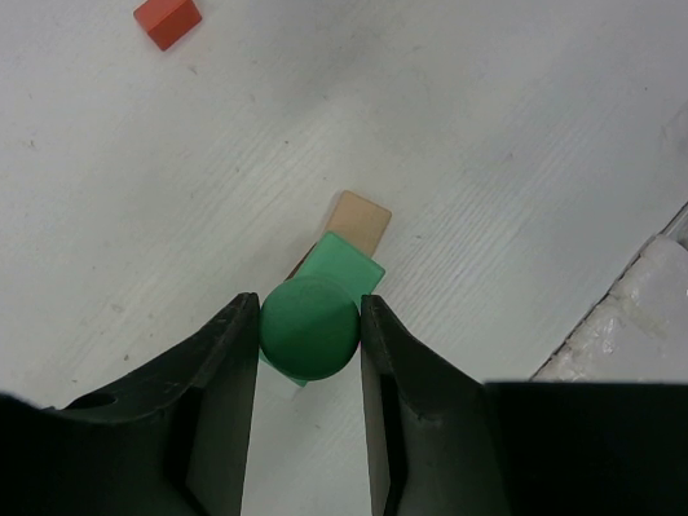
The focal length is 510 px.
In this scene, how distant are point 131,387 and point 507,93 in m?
0.281

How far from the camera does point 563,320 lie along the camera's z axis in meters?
0.307

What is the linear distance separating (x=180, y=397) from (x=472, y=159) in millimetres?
257

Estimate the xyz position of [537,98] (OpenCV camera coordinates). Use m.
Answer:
(0.116, -0.095, 0.300)

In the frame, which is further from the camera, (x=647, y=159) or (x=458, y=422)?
(x=647, y=159)

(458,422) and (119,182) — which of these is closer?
(458,422)

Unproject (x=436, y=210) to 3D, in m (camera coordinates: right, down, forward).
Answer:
(0.055, -0.028, 0.300)

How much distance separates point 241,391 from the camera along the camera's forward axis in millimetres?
121

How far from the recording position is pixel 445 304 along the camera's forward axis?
0.992 ft

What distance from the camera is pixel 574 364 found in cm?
30.6

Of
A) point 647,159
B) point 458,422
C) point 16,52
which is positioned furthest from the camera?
point 647,159

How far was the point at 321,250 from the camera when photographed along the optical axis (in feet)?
0.677

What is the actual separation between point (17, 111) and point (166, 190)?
9.7 centimetres

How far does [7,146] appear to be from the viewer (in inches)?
11.13

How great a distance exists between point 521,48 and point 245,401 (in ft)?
0.883

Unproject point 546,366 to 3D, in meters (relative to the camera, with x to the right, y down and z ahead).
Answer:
(0.122, 0.065, 0.307)

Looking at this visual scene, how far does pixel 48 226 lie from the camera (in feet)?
0.939

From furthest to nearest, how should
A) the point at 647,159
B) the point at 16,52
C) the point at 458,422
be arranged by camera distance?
the point at 647,159
the point at 16,52
the point at 458,422

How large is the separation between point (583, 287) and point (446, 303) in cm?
8.4

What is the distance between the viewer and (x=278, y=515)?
0.302 metres

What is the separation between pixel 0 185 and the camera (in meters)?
0.283

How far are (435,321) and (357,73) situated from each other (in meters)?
0.154

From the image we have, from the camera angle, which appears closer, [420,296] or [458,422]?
[458,422]
